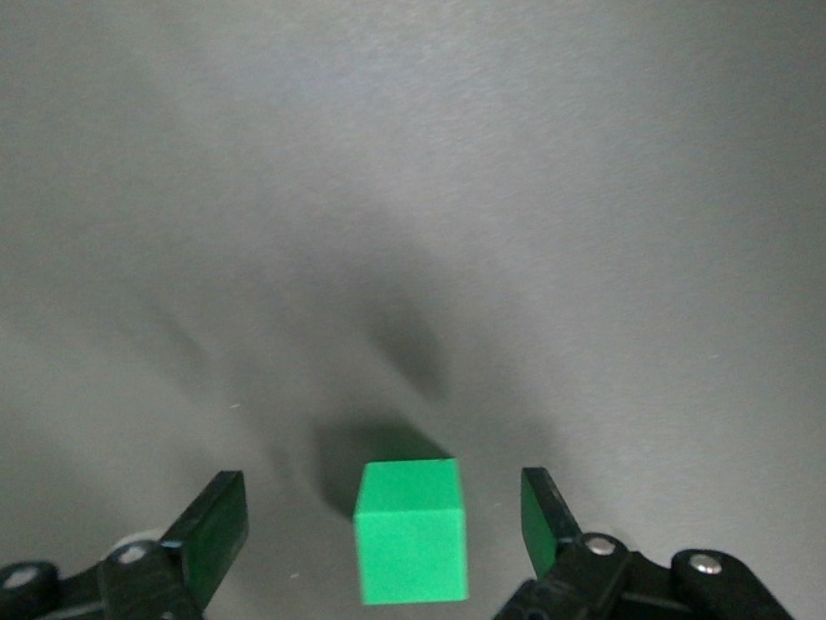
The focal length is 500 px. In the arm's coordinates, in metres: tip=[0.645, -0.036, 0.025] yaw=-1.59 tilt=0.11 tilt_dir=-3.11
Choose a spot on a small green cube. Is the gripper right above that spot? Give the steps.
Small green cube: pixel (411, 531)
Where the gripper would land: (385, 504)
Offset right in the image ≈ 0.008 m
Offset up in the image ≈ -0.004 m
Image right, in the arm's axes = (cos(yaw), sin(yaw)) = (cos(-1.59), sin(-1.59)) = (-0.019, -1.000)
Image up, in the arm's axes = (-sin(yaw), cos(yaw)) = (1.000, -0.019)
Move = offset right × image right + offset up × image up = 0.008 × (-0.019, -1.000) + (-0.004) × (1.000, -0.019) = (-0.004, -0.008) m
Goal = tip + move = (0.645, -0.036) + (-0.004, -0.008) = (0.641, -0.044) m
Distance to move = √((-0.004)² + (-0.008)²) = 0.009 m
Lined up (within 0.02 m)? 0.009 < 0.02, so yes
